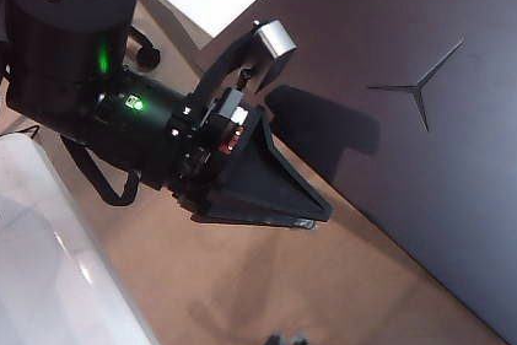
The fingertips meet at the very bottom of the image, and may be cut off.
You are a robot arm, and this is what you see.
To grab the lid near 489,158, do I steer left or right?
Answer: Going by the photo, right.
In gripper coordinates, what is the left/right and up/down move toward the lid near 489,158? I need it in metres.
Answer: Move 0.106 m right and 0.135 m down.
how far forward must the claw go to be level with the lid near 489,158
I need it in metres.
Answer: Close to 0.243 m.
